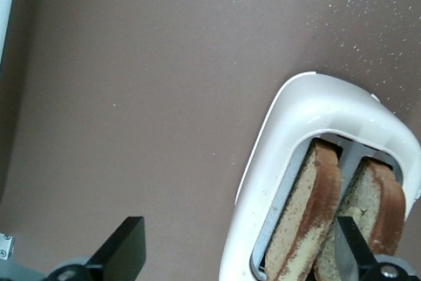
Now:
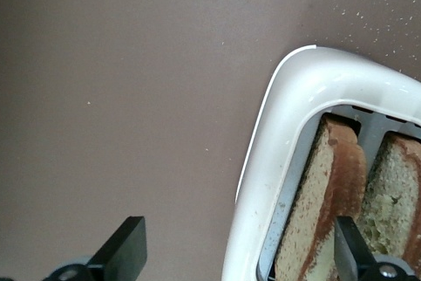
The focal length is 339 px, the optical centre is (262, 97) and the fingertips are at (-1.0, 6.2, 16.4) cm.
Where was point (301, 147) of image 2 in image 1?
[293, 163]
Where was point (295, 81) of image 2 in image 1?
[293, 109]
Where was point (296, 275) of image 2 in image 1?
[281, 263]
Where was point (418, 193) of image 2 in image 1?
[379, 208]
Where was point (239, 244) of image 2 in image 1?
[237, 238]
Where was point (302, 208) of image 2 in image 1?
[290, 212]
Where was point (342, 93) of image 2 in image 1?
[329, 124]
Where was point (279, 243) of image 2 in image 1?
[270, 238]
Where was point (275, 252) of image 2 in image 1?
[266, 246]
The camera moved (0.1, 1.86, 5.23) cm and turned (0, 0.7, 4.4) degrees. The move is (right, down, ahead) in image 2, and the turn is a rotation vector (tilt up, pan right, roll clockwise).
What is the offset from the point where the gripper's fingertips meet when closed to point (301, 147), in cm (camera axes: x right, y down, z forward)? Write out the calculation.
In image 1: (293, 163)
Lens distortion: small
Corrected for the turn = (293, 163) rotated by (0, -0.7, -4.4) degrees = (294, 161)
Parallax in y = 161 - 147 = 14 px
Pixels from centre = 161 - 97 = 64 px
Depth = (focal length × move down - pixels from centre × move ahead) / parallax = (339 × 1.86 - 64 × 5.23) / 14 = (630.54 - 334.72) / 14 = 295.82 / 14 = 21.1 cm
Right of the camera = (x - centre x) × depth / focal length = (301 - 262) × 21.1 / 339 = 2.4 cm
Down from the camera = (y - centre y) × depth / focal length = (147 - 97) × 21.1 / 339 = 3.1 cm
From the fingertips = (right, down, depth) - fingertips = (2.4, 3.1, 21.1) - (-1.0, 6.2, 16.4) = (3.4, -3.1, 4.7) cm
Between the fingers? no
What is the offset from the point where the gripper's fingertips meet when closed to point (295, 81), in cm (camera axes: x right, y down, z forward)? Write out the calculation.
In image 1: (293, 109)
Lens distortion: small
Corrected for the turn = (293, 109) rotated by (0, -0.7, -4.4) degrees = (290, 107)
Parallax in y = 107 - 81 = 26 px
Pixels from centre = 107 - 97 = 10 px
Depth = (focal length × move down - pixels from centre × move ahead) / parallax = (339 × 1.86 - 10 × 5.23) / 26 = (630.54 - 52.3) / 26 = 578.24 / 26 = 22.2 cm
Right of the camera = (x - centre x) × depth / focal length = (295 - 262) × 22.2 / 339 = 2.2 cm
Down from the camera = (y - centre y) × depth / focal length = (81 - 97) × 22.2 / 339 = -1.0 cm
From the fingertips = (right, down, depth) - fingertips = (2.2, -1.0, 22.2) - (-1.0, 6.2, 16.4) = (3.2, -7.2, 5.8) cm
Between the fingers? no
